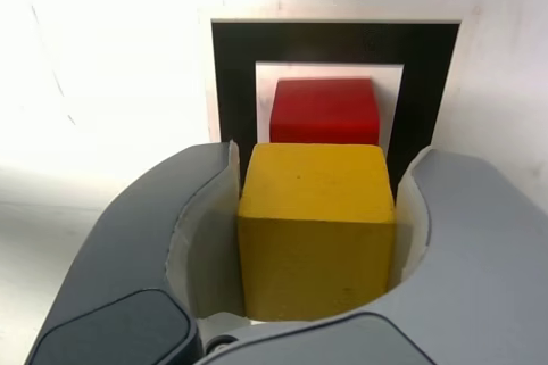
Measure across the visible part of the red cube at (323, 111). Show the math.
True size ≈ 4.0 cm
Endpoints: (272, 111), (379, 111)
Apparent size = 379 − 272 = 107 px
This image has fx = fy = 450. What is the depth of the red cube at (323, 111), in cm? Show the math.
Depth = focal length × true size ÷ apparent size = 450 × 4.0 ÷ 107 = 16.8 cm
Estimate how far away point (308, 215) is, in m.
0.107
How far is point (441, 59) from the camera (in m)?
0.177
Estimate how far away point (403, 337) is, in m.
0.059
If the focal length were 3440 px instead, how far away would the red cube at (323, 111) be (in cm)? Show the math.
Depth = focal length × true size ÷ apparent size = 3440 × 4.0 ÷ 107 = 128.6 cm
